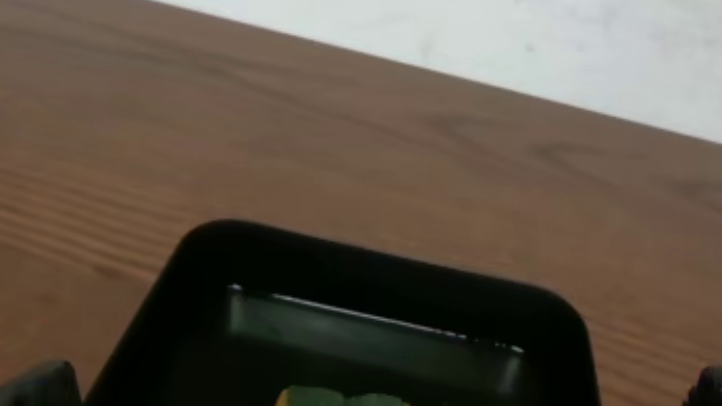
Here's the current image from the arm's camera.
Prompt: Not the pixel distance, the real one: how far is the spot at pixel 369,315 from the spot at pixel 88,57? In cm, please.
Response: The actual distance between the spot at pixel 369,315 and the spot at pixel 88,57 is close to 33.8cm.

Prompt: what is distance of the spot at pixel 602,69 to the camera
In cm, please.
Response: In camera coordinates, the spot at pixel 602,69 has a depth of 57.6cm.

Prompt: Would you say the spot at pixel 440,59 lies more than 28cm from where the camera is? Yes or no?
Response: Yes

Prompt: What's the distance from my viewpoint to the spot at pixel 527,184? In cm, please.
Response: The range from the camera to the spot at pixel 527,184 is 47.9cm.

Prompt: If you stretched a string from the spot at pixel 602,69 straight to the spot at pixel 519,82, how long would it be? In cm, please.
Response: The direct distance between the spot at pixel 602,69 and the spot at pixel 519,82 works out to 7.2cm.

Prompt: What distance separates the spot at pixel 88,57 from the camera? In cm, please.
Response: Measured from the camera, the spot at pixel 88,57 is 53.2cm away.

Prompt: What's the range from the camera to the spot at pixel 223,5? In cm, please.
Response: In camera coordinates, the spot at pixel 223,5 has a depth of 62.6cm.

